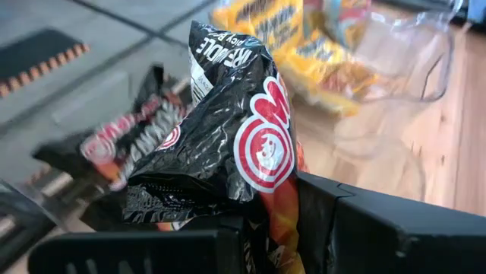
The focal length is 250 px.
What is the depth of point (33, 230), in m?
0.222
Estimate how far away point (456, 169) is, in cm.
29.7
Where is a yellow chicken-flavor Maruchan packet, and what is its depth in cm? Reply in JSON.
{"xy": [331, 79], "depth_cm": 30.1}
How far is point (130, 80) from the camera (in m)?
0.234
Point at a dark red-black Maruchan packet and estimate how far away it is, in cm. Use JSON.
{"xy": [222, 170], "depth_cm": 7.4}
